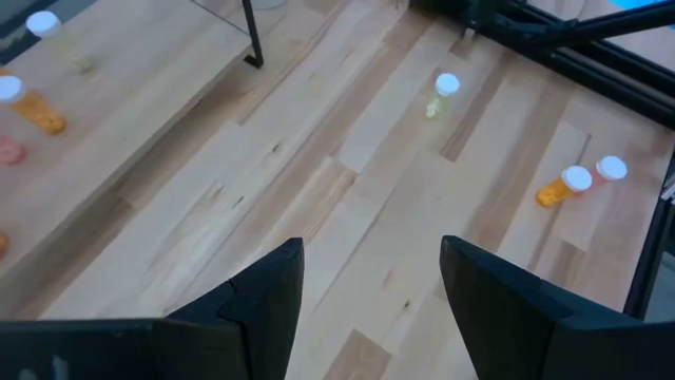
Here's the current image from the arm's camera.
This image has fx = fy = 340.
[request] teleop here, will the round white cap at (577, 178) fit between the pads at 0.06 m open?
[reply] yep
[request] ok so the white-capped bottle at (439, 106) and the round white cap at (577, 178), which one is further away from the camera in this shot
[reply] That would be the white-capped bottle.
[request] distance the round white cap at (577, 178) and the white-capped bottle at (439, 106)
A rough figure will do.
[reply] About 0.18 m apart.
